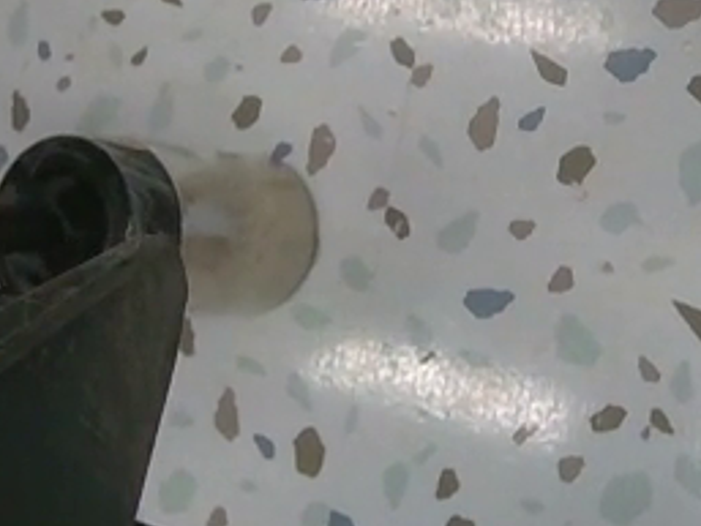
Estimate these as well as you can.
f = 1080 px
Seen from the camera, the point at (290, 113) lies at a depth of 17.6 inches.
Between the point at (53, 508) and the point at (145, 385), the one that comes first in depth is the point at (53, 508).
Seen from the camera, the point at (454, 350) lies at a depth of 16.2 inches.
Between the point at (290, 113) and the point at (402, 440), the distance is 5.5 inches.
